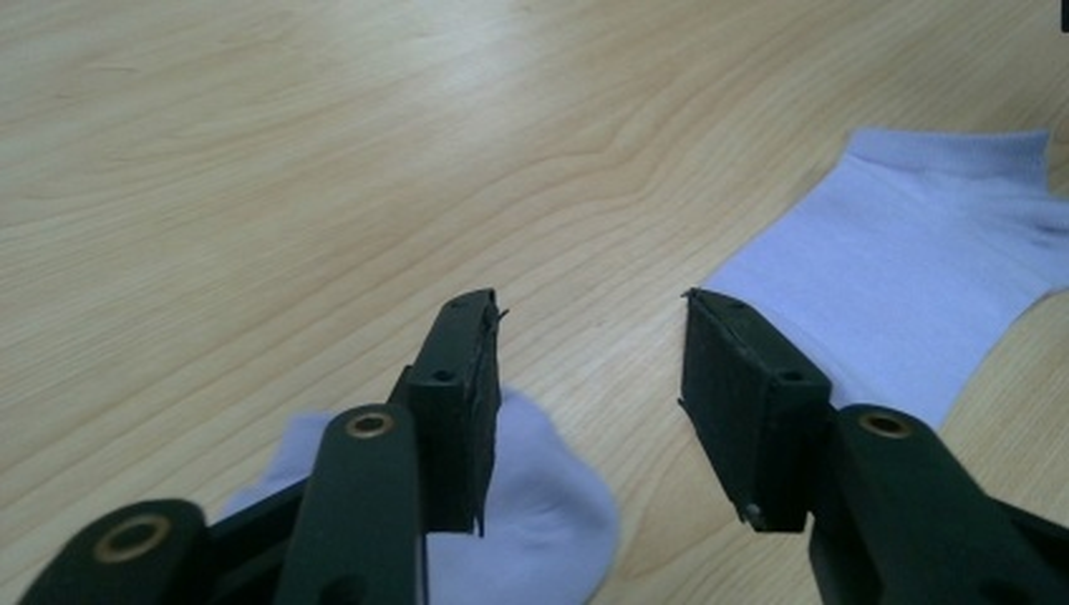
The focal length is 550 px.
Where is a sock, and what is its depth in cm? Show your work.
Location: (901, 268)
Edge pixels: (833, 172), (1004, 328)
Span in pixels = sqrt((1004 - 833)^2 + (328 - 172)^2) = 231 px
Physical span: about 8.2 cm
Distance = focal length * physical span / span in pixels = 550 * 8.2 / 231 = 19.5 cm
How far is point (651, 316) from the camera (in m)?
0.189
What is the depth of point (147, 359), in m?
0.173
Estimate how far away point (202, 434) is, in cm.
16.2
